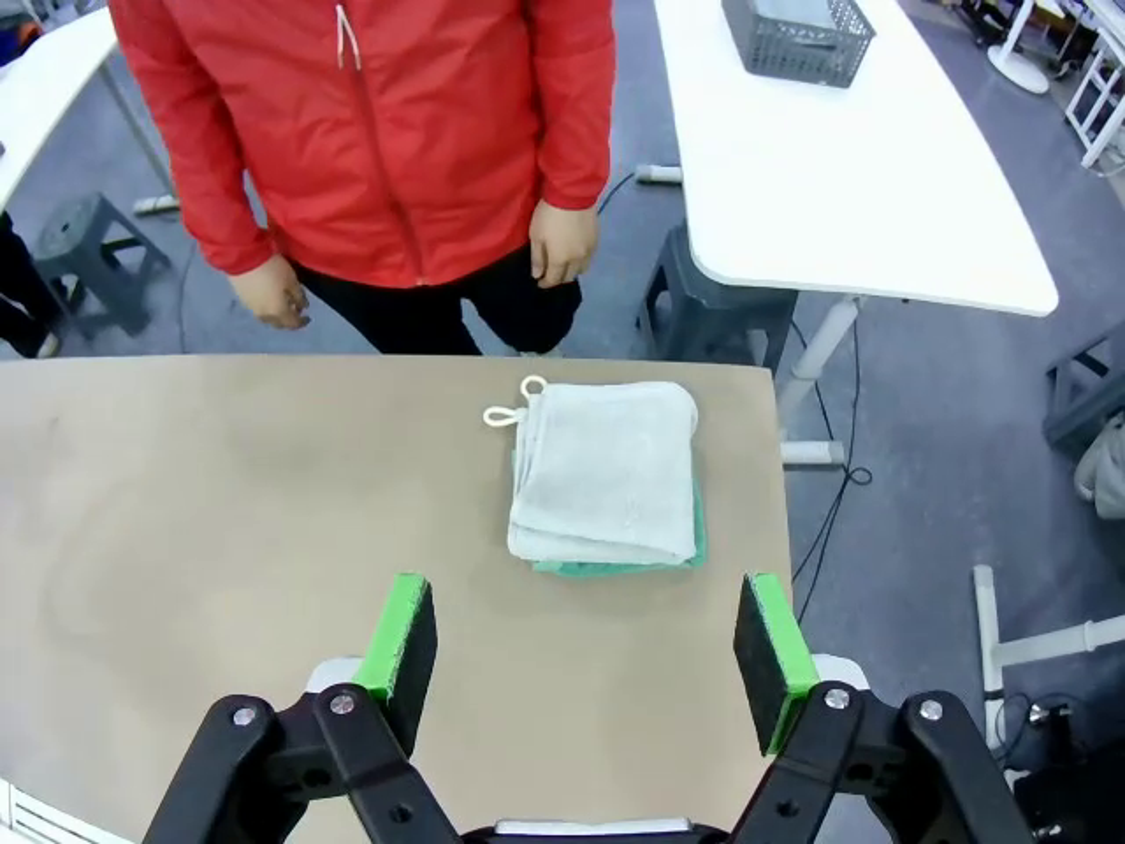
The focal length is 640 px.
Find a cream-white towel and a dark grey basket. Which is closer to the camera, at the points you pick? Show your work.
Cream-white towel: pixel (607, 468), depth ≈ 58.0 cm
Dark grey basket: pixel (795, 36), depth ≈ 86.0 cm
Comparison: 58.0 < 86.0
Answer: cream-white towel
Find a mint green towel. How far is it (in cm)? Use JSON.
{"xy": [614, 568], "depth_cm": 59.9}
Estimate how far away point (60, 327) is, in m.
1.813
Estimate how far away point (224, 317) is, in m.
1.814
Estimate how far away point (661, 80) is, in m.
2.234
